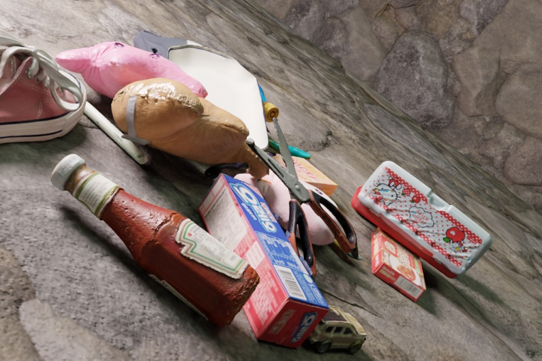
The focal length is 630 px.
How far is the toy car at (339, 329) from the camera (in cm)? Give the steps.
Edges: (347, 313), (318, 353)
True size ≈ 5.1 cm
Apparent size = √((347 - 318)² + (353 - 313)²) = 49 px
Distance = focal length × true size / apparent size = 630 × 5.1 / 49 = 65.6 cm
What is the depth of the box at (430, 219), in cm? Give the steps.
Edges: (366, 180), (477, 260)
True size ≈ 21.4 cm
Apparent size = √((477 - 366)² + (260 - 180)²) = 137 px
Distance = focal length × true size / apparent size = 630 × 21.4 / 137 = 98.4 cm
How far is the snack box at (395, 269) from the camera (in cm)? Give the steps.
Edges: (371, 247), (426, 288)
True size ≈ 10.2 cm
Apparent size = √((426 - 371)² + (288 - 247)²) = 69 px
Distance = focal length × true size / apparent size = 630 × 10.2 / 69 = 93.1 cm
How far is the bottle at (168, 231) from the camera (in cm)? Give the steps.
Edges: (56, 164), (244, 305)
True size ≈ 20.9 cm
Apparent size = √((244 - 56)² + (305 - 164)²) = 235 px
Distance = focal length × true size / apparent size = 630 × 20.9 / 235 = 56.0 cm
